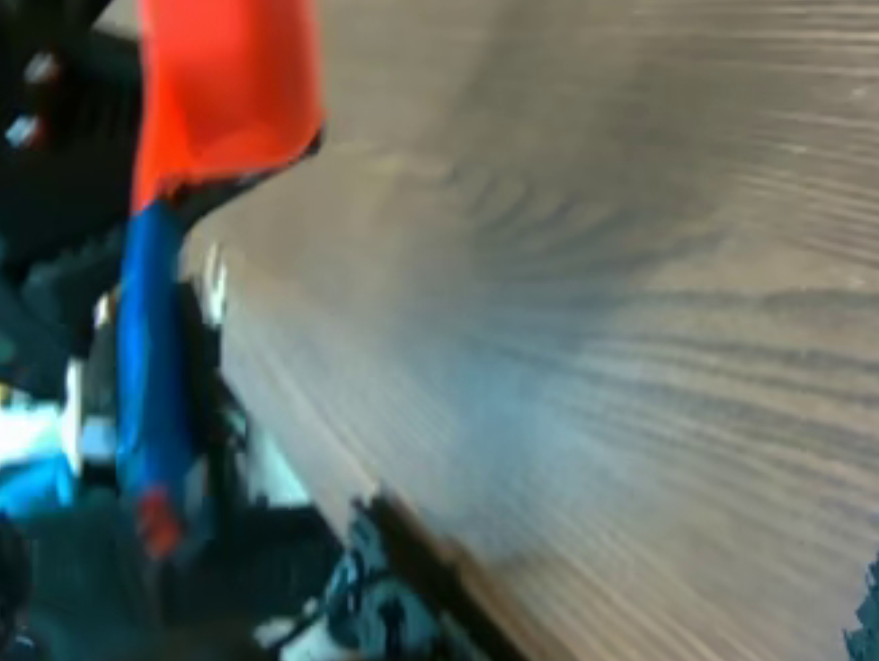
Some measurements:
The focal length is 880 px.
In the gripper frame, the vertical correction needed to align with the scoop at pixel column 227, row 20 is 4.0 centimetres up.
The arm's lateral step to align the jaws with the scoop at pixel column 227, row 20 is 4.4 centimetres left.
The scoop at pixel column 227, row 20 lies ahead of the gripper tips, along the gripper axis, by 9.9 centimetres.
